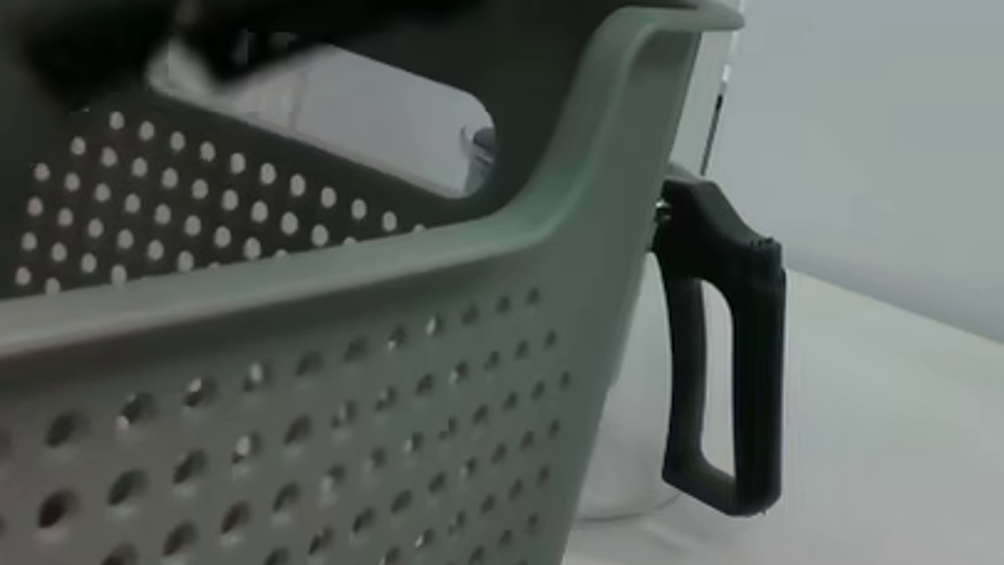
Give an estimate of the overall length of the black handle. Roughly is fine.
Roughly 11 centimeters.
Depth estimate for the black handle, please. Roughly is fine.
Roughly 48 centimeters from the viewpoint.
